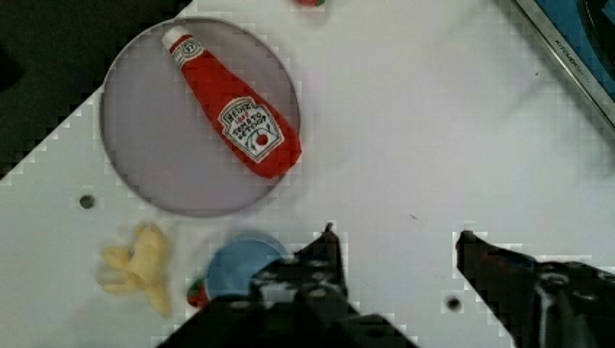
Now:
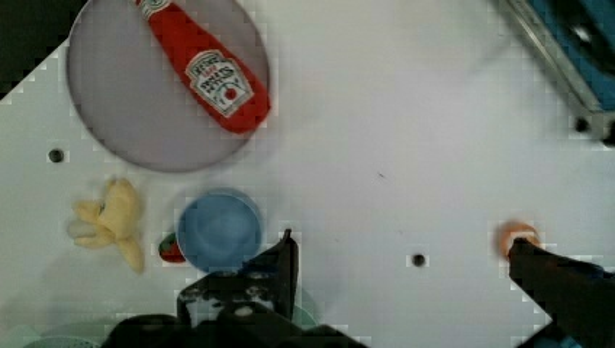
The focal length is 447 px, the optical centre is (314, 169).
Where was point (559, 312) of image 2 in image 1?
on the gripper
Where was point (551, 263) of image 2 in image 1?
on the gripper
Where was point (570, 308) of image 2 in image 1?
on the gripper
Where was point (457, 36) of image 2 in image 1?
out of view
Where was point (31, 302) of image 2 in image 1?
out of view
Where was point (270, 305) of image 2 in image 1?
on the gripper
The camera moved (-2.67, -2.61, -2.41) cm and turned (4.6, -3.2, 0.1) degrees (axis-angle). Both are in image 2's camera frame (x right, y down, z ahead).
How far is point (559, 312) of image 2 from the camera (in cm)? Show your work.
Same point in image 1: it moves with the camera, so can't triangulate
Depth ≈ 13.9 cm
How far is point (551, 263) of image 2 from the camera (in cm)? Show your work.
Same point in image 1: it moves with the camera, so can't triangulate
Depth ≈ 14.5 cm
